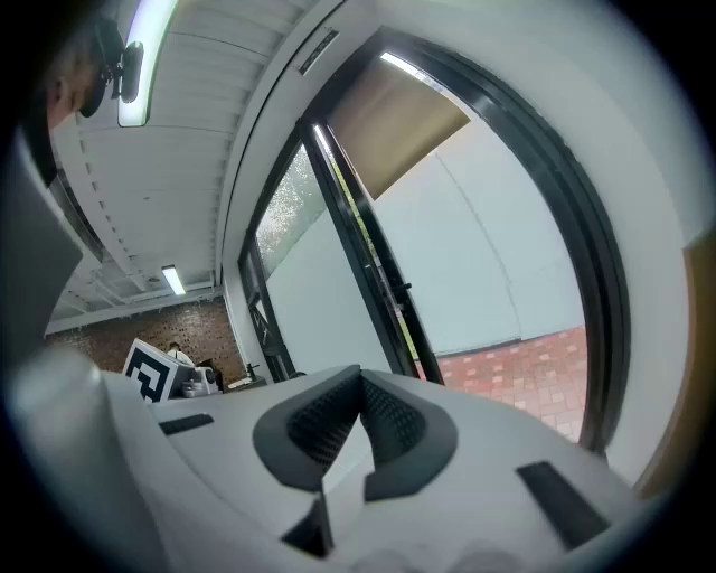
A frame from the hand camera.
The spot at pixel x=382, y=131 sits 65.6 centimeters from the camera.
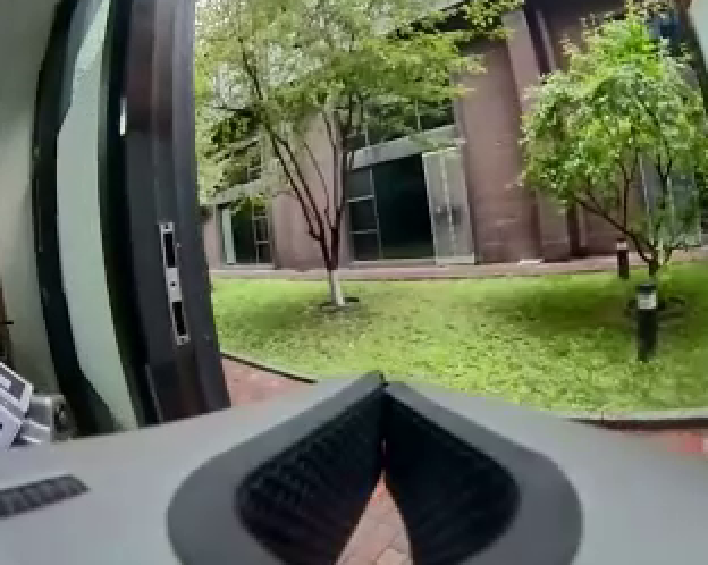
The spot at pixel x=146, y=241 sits 39.5 centimeters from the camera.
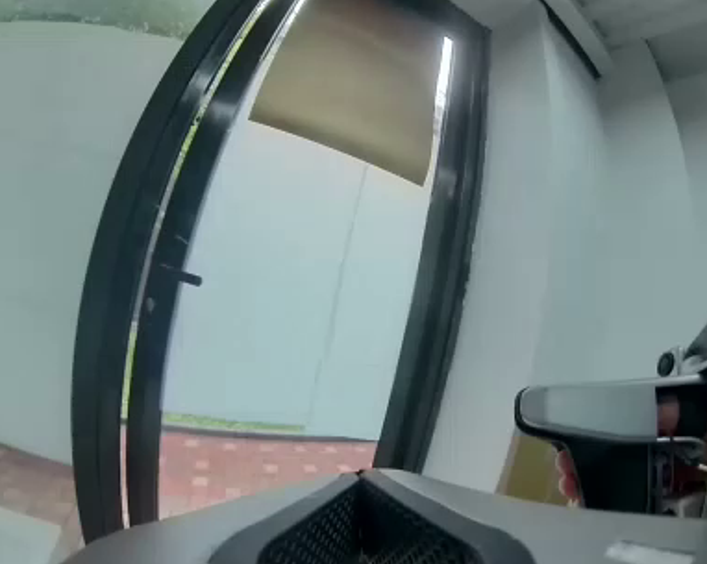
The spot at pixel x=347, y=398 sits 75.0 centimeters from the camera.
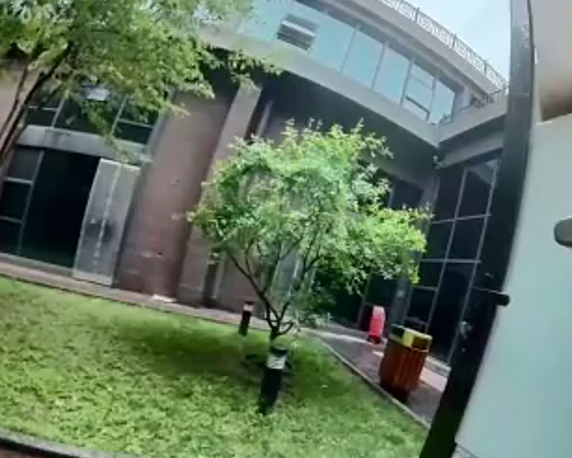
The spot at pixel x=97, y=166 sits 586.5 centimeters from the camera.
